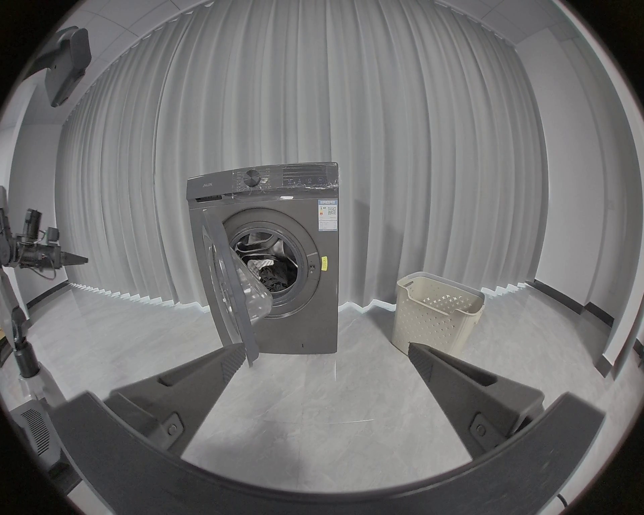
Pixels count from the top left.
Operator: Need depth of the spot at pixel [189, 242] from the camera. I need it in mm.
Robot: Its depth is about 1001 mm.
Operator: Straight-line distance, the spot at pixel [189, 242] to the spot at pixel [403, 402]? I need it in mm.
Robot: Just about 1464 mm.
Operator: The spot at pixel [473, 209] is how far from the camera? I need it in mm.
Robot: The camera is 953 mm from the spot at pixel [473, 209].
Operator: Range to the spot at pixel [403, 402]? I need it in mm.
Robot: About 515 mm.
